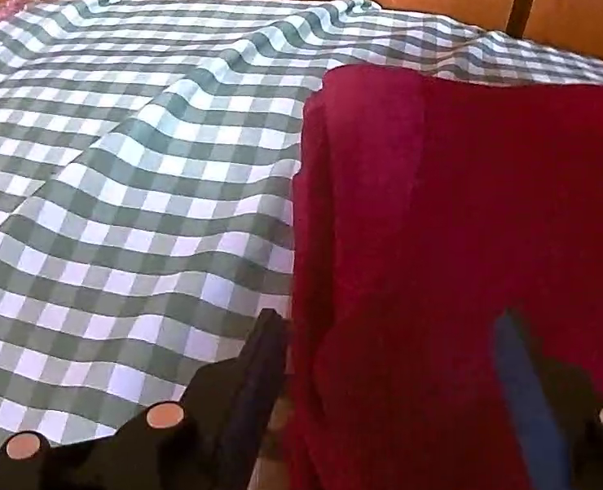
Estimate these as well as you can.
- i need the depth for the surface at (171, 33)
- 43.5 cm
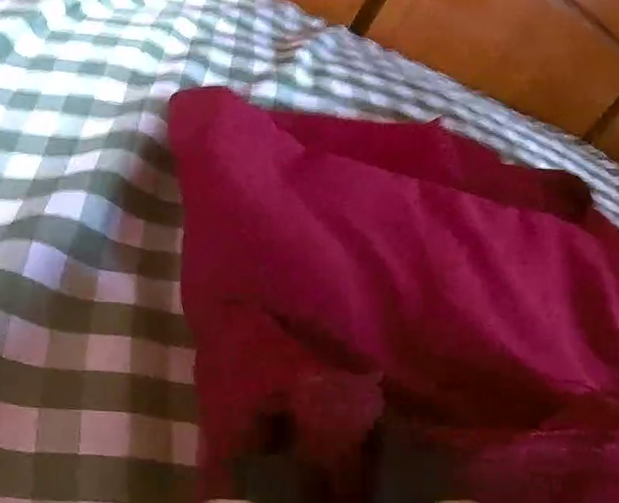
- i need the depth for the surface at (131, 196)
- 20.0 cm
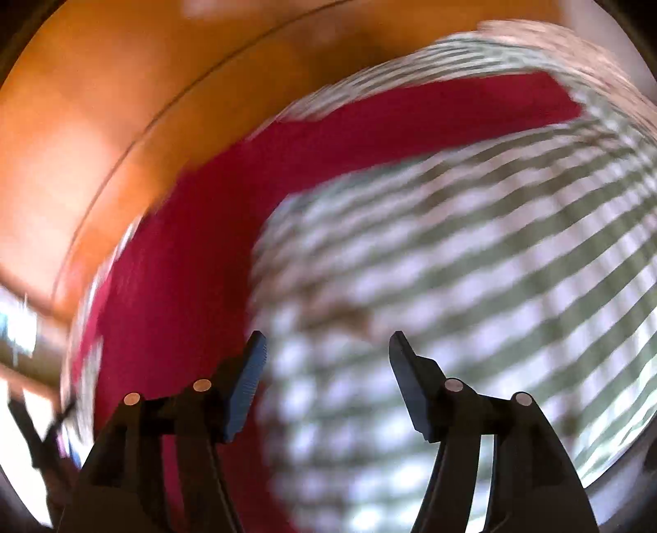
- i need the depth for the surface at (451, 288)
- 15.1 cm
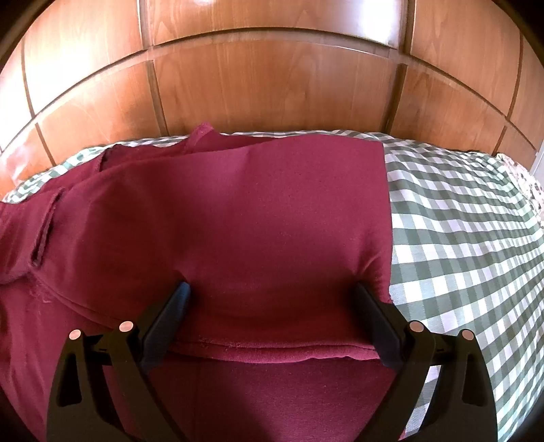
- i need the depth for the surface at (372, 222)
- 12.0 cm
